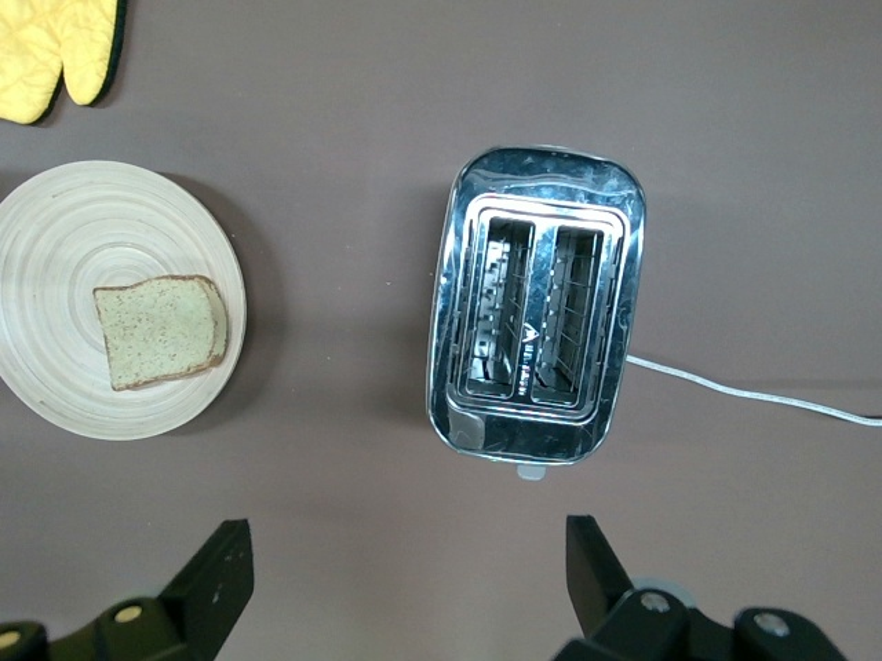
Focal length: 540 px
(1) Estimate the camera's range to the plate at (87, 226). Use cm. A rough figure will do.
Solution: 58 centimetres.
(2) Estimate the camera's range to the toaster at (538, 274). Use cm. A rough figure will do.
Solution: 41 centimetres.
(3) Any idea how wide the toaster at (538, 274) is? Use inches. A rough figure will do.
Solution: 6 inches.
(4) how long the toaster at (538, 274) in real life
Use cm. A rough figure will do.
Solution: 25 centimetres.
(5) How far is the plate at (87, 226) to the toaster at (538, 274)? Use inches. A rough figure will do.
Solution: 20 inches.
